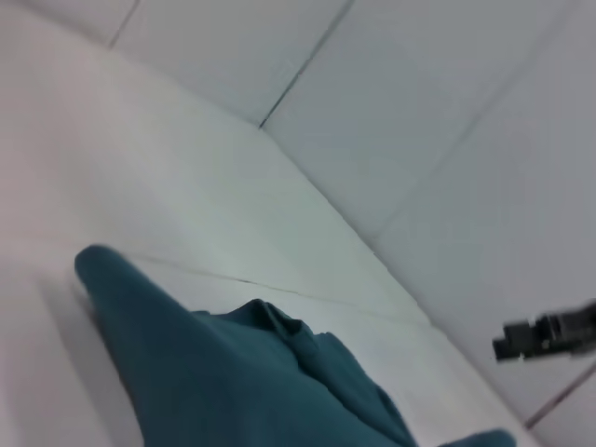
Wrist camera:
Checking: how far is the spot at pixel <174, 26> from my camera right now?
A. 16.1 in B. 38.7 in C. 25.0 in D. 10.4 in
B. 38.7 in
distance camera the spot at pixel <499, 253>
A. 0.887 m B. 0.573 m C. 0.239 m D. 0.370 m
A. 0.887 m
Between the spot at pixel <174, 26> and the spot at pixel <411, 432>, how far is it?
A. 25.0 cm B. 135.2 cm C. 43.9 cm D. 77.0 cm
D. 77.0 cm
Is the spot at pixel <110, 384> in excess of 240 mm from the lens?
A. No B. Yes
B. Yes
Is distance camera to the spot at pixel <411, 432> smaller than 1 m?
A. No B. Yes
B. Yes
